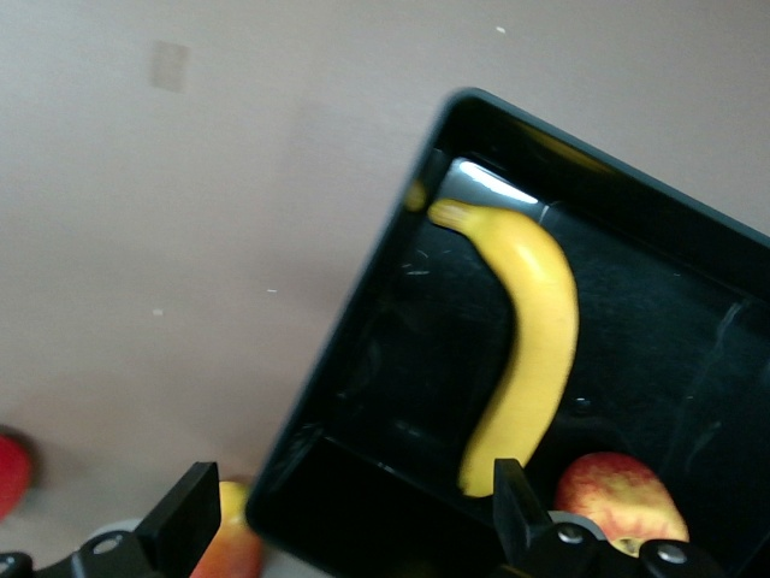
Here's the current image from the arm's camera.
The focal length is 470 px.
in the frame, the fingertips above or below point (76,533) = Above.
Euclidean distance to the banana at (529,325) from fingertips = 0.147 m.
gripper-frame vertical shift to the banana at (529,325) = Up: 0.035 m.
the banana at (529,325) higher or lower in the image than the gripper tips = Higher.
